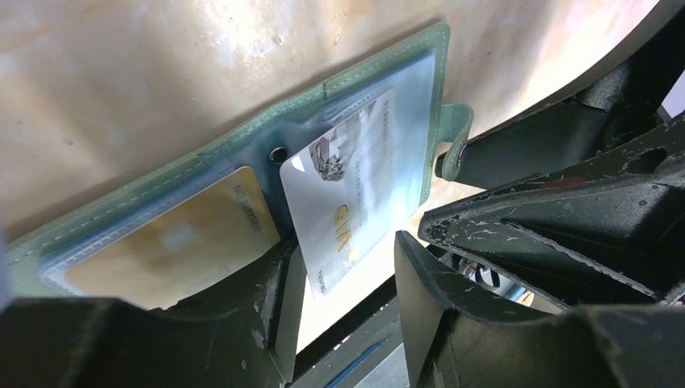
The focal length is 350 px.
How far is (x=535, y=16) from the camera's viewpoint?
0.565 feet

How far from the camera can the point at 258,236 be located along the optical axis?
12.9cm

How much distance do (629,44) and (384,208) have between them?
12.1 cm

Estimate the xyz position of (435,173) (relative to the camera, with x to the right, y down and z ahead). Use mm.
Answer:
(47, -11, 187)

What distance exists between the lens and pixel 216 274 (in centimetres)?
12.6

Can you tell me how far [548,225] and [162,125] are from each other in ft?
0.415

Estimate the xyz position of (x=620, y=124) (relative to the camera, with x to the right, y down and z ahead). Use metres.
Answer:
(0.114, -0.029, 0.144)

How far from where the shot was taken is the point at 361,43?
0.375ft

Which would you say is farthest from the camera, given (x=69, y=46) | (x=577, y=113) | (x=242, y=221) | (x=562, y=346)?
(x=577, y=113)

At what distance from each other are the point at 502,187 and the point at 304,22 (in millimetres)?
89

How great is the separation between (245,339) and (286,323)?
3.9 cm

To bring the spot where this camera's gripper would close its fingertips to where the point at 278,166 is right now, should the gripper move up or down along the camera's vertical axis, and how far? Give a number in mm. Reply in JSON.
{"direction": "up", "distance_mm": 29}

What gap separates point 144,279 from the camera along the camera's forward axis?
4.24 inches

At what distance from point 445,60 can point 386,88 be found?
37mm

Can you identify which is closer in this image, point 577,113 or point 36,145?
point 36,145

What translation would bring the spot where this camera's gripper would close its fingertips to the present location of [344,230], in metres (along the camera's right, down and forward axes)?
(-0.002, -0.003, 0.008)

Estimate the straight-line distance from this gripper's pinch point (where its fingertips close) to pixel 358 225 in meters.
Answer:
0.017

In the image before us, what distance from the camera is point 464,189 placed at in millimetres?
242

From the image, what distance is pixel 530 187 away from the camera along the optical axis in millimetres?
120

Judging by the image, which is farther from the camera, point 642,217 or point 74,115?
point 642,217

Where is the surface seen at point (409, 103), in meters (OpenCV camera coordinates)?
(0.025, -0.037, 0.144)

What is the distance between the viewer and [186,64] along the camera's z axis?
85mm

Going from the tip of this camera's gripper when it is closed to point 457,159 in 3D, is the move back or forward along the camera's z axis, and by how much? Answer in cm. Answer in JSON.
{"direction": "forward", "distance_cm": 2.3}

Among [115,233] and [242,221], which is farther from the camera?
[242,221]

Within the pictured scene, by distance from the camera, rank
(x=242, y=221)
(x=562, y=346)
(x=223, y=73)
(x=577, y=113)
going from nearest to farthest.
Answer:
(x=562, y=346) → (x=223, y=73) → (x=242, y=221) → (x=577, y=113)

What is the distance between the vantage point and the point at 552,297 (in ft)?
0.429

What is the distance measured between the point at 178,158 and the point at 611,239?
0.140 m
